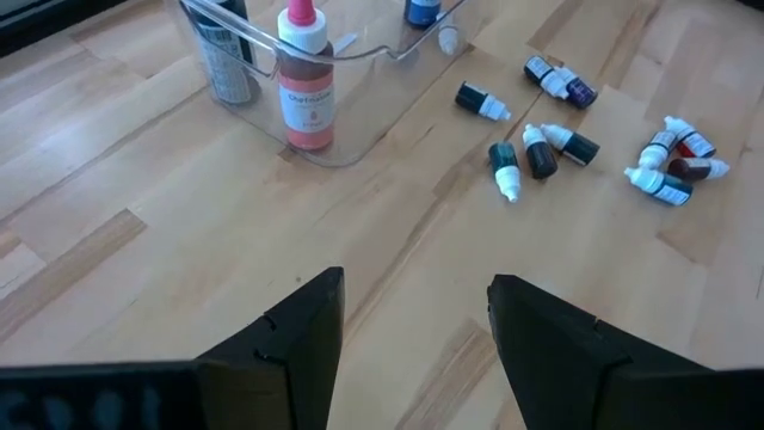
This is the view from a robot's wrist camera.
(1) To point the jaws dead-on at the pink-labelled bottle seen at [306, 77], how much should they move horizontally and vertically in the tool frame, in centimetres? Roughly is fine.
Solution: Left by 6 centimetres; up by 6 centimetres.
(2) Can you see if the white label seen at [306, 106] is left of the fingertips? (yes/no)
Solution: Yes.
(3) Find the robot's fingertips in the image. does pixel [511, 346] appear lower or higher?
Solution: Lower.
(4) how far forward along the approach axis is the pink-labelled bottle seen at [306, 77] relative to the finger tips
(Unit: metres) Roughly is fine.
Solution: 0.15 metres.
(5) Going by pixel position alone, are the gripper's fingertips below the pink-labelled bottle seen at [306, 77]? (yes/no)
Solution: Yes.
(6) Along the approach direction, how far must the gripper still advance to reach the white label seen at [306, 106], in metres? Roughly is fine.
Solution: 0.16 metres.
